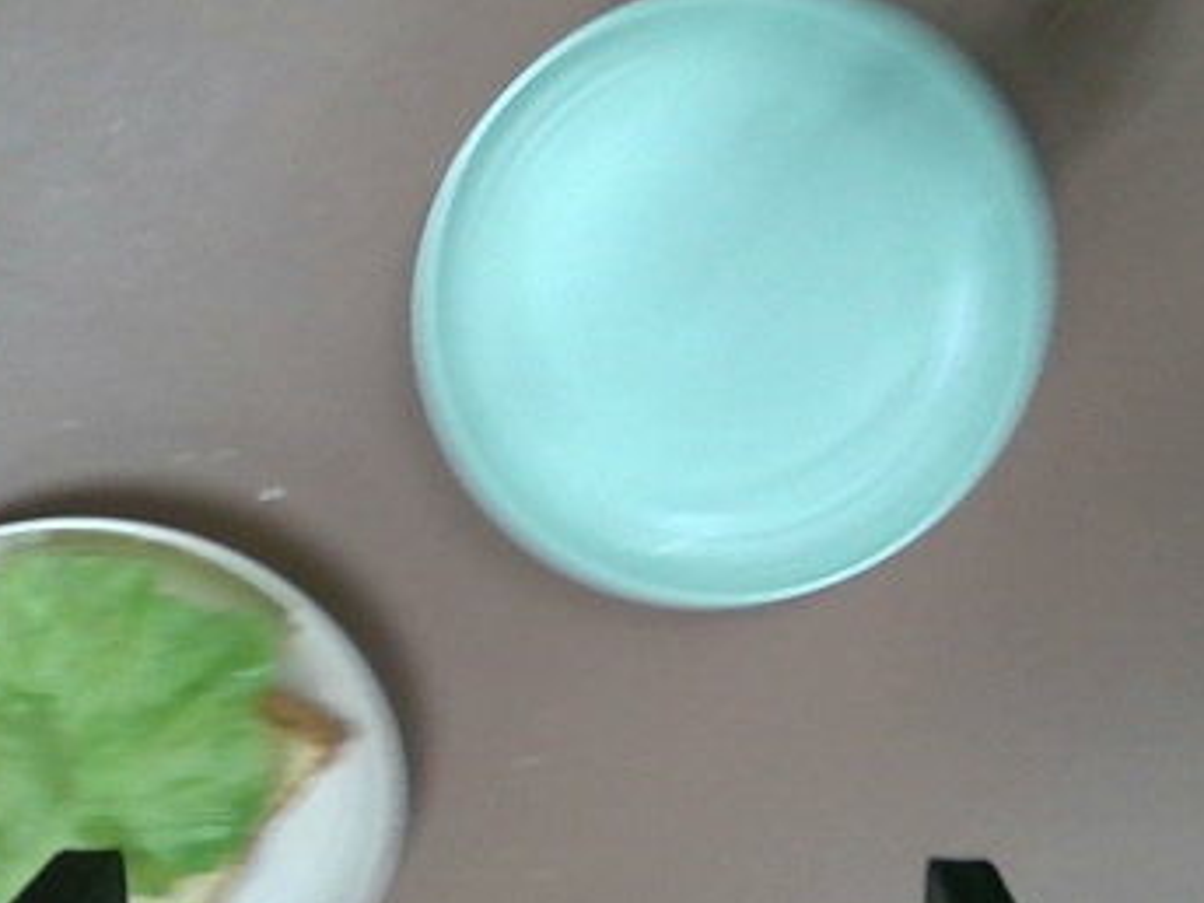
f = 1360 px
After a vertical flip (top swapped with bottom), which half of the image would the lettuce be in, left or right?
Left
If this image were projected onto a see-through screen, is the lettuce on the left or right for viewers on the projector's side?
Left
